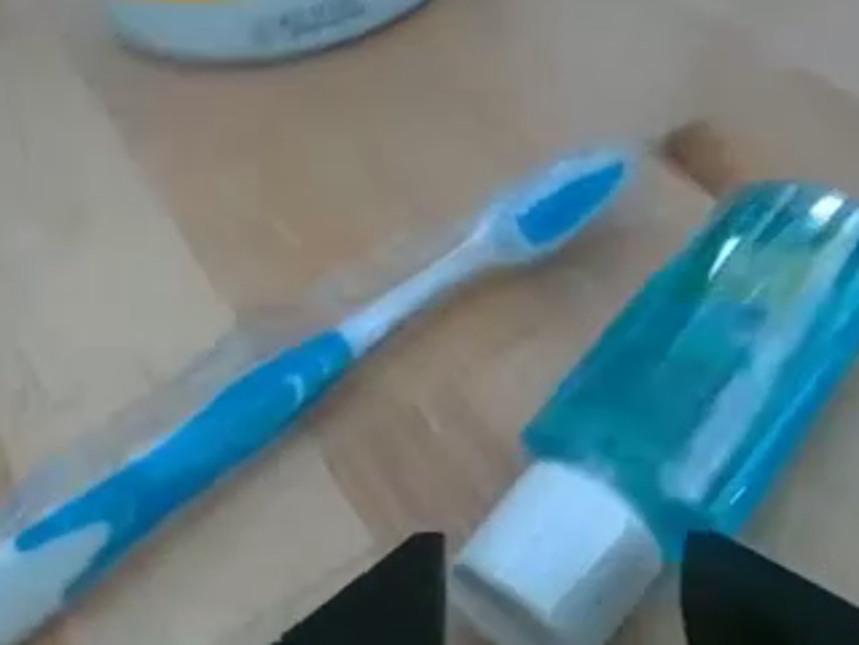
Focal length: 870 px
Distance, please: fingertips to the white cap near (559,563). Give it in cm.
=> 0.2
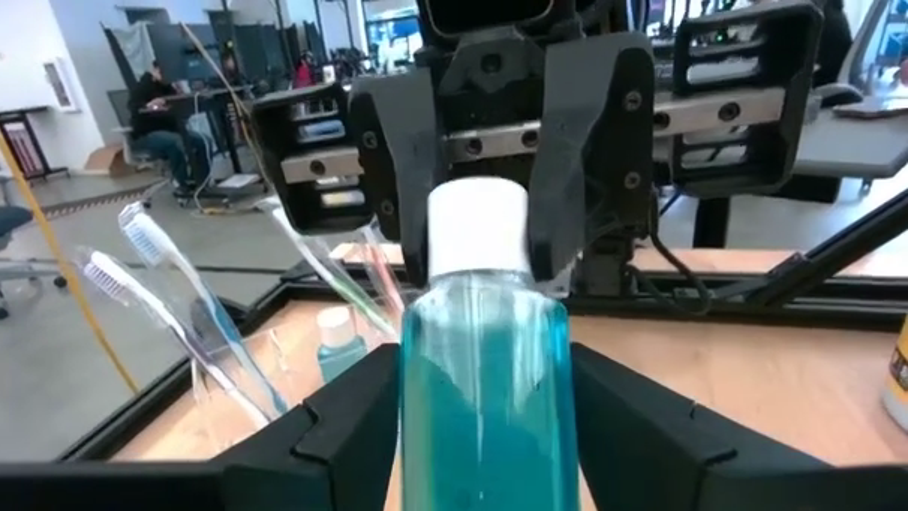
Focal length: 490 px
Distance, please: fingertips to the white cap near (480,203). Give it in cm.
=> 3.5
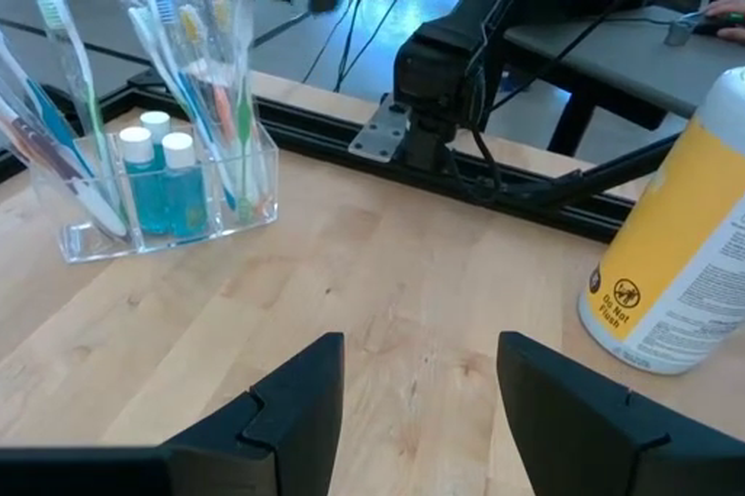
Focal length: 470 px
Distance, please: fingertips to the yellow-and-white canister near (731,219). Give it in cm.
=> 27.9
